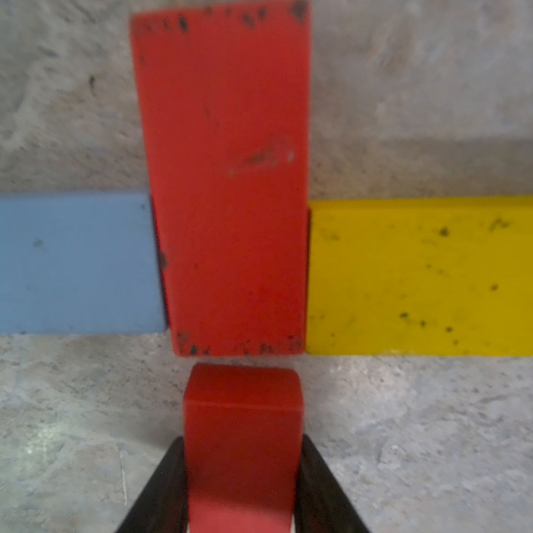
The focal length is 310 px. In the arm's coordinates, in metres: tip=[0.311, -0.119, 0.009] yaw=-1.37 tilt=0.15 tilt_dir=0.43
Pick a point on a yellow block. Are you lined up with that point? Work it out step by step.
Yellow block: pixel (471, 278)
Spot straight below the gripper: (243, 445)
Offset right in the picture ≈ 0.045 m
Offset up in the picture ≈ 0.057 m
Picture right, in the arm's axes = (cos(yaw), sin(yaw)) = (cos(-1.37), sin(-1.37)) = (0.199, -0.980)
Picture up, in the arm's axes = (-sin(yaw), cos(yaw)) = (0.980, 0.199)
Move = offset right · picture right + offset up · picture up = 0.045 · (0.199, -0.980) + 0.057 · (0.980, 0.199) = (0.065, -0.033) m
Target = tip + move = (0.311, -0.119) + (0.065, -0.033) = (0.376, -0.152) m
Distance to move = √(0.065² + (-0.033)²) = 0.073 m
Lined up (within 0.02 m)? 0.073 ≥ 0.02, so no
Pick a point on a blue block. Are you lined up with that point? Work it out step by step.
Blue block: pixel (16, 265)
Spot straight below the gripper: (243, 445)
Offset right in the picture ≈ -0.047 m
Offset up in the picture ≈ 0.059 m
Picture right, in the arm's axes = (cos(yaw), sin(yaw)) = (cos(-1.37), sin(-1.37)) = (0.199, -0.980)
Picture up, in the arm's axes = (-sin(yaw), cos(yaw)) = (0.980, 0.199)
Move = offset right · picture right + offset up · picture up = -0.047 · (0.199, -0.980) + 0.059 · (0.980, 0.199) = (0.048, 0.058) m
Target = tip + move = (0.311, -0.119) + (0.048, 0.058) = (0.359, -0.061) m
Distance to move = √(0.048² + 0.058²) = 0.075 m
Lined up (within 0.02 m)? 0.075 ≥ 0.02, so no
